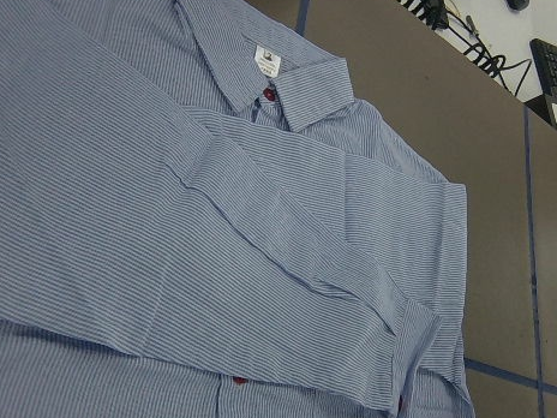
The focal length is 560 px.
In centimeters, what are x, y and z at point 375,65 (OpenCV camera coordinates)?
(10.4, -15.4, 60.4)

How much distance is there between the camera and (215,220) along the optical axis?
0.42 metres

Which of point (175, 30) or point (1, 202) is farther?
point (175, 30)

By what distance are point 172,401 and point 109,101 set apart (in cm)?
20.7

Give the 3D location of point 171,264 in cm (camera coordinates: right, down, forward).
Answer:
(-7.3, 3.8, 38.6)

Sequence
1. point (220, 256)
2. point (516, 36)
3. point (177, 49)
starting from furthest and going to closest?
point (516, 36) → point (177, 49) → point (220, 256)

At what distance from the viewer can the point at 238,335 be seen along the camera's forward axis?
0.40 meters

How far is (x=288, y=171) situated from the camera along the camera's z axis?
0.48 m

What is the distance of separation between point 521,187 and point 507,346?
22.8 centimetres

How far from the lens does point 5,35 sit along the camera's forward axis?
0.36m

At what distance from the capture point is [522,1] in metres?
1.11

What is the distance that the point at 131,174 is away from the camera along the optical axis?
0.39 meters

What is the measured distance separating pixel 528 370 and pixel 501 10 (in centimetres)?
74.6

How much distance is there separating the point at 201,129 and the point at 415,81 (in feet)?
1.03

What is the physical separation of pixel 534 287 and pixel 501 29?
588 mm

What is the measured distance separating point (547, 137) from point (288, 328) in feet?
1.93

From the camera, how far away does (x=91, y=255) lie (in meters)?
0.35

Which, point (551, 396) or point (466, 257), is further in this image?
point (551, 396)

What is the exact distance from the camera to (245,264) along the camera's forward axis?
42.4 cm

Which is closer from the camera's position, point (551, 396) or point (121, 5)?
point (121, 5)

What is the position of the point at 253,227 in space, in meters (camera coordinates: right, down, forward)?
(-0.019, 0.015, 0.439)

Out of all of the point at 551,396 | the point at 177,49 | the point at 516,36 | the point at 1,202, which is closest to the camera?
the point at 1,202

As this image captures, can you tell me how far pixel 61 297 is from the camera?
33.7cm
